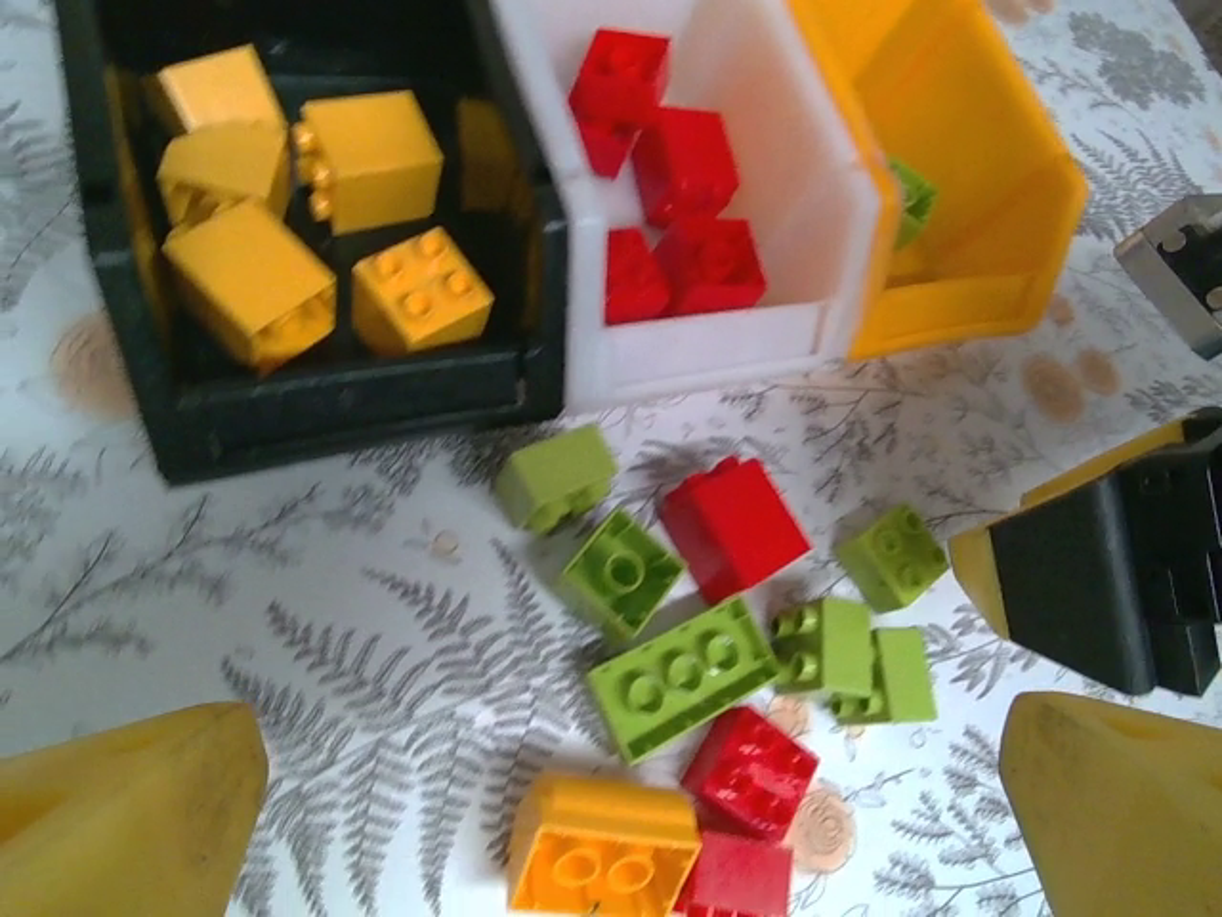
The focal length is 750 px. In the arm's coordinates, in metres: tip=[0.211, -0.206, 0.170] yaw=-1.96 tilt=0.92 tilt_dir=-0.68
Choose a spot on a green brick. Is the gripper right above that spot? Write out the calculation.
Green brick: at (669, 686)
Going straight down, the gripper lands at: (453, 766)
Offset right in the image ≈ 0.067 m
Offset up in the image ≈ 0.024 m
Image right, in the arm's axes = (cos(yaw), sin(yaw)) = (cos(-1.96), sin(-1.96)) = (-0.379, -0.925)
Image up, in the arm's axes = (-sin(yaw), cos(yaw)) = (0.925, -0.379)
Move = offset right × image right + offset up × image up = 0.067 × (-0.379, -0.925) + 0.024 × (0.925, -0.379) = (-0.003, -0.071) m
Target = tip + move = (0.211, -0.206) + (-0.003, -0.071) = (0.208, -0.277) m
Distance to move = √((-0.003)² + (-0.071)²) = 0.071 m
Lined up (within 0.02 m)? 0.071 ≥ 0.02, so no
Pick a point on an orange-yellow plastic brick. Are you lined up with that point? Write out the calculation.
Orange-yellow plastic brick: at (608, 845)
Going straight down, the gripper lands at: (453, 766)
Offset right in the image ≈ 0.040 m
Offset up in the image ≈ -0.021 m
Image right, in the arm's axes = (cos(yaw), sin(yaw)) = (cos(-1.96), sin(-1.96)) = (-0.379, -0.925)
Image up, in the arm's axes = (-sin(yaw), cos(yaw)) = (0.925, -0.379)
Move = offset right × image right + offset up × image up = 0.040 × (-0.379, -0.925) + (-0.021) × (0.925, -0.379) = (-0.035, -0.029) m
Target = tip + move = (0.211, -0.206) + (-0.035, -0.029) = (0.176, -0.235) m
Distance to move = √((-0.035)² + (-0.029)²) = 0.045 m
Lined up (within 0.02 m)? 0.045 ≥ 0.02, so no
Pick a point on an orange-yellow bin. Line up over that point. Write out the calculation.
Orange-yellow bin: at (944, 94)
Going straight down, the gripper lands at: (453, 766)
Offset right in the image ≈ 0.201 m
Offset up in the image ≈ 0.298 m
Image right, in the arm's axes = (cos(yaw), sin(yaw)) = (cos(-1.96), sin(-1.96)) = (-0.379, -0.925)
Image up, in the arm's axes = (-sin(yaw), cos(yaw)) = (0.925, -0.379)
Move = offset right × image right + offset up × image up = 0.201 × (-0.379, -0.925) + 0.298 × (0.925, -0.379) = (0.199, -0.299) m
Target = tip + move = (0.211, -0.206) + (0.199, -0.299) = (0.410, -0.505) m
Distance to move = √(0.199² + (-0.299)²) = 0.359 m
Lined up already (within 0.02 m)? 0.359 ≥ 0.02, so no
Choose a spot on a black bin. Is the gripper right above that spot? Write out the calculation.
Black bin: at (218, 421)
Going straight down, the gripper lands at: (453, 766)
Offset right in the image ≈ -0.077 m
Offset up in the image ≈ 0.085 m
Image right, in the arm's axes = (cos(yaw), sin(yaw)) = (cos(-1.96), sin(-1.96)) = (-0.379, -0.925)
Image up, in the arm's axes = (-sin(yaw), cos(yaw)) = (0.925, -0.379)
Move = offset right × image right + offset up × image up = -0.077 × (-0.379, -0.925) + 0.085 × (0.925, -0.379) = (0.108, 0.039) m
Target = tip + move = (0.211, -0.206) + (0.108, 0.039) = (0.319, -0.167) m
Distance to move = √(0.108² + 0.039²) = 0.115 m
Lined up (within 0.02 m)? 0.115 ≥ 0.02, so no
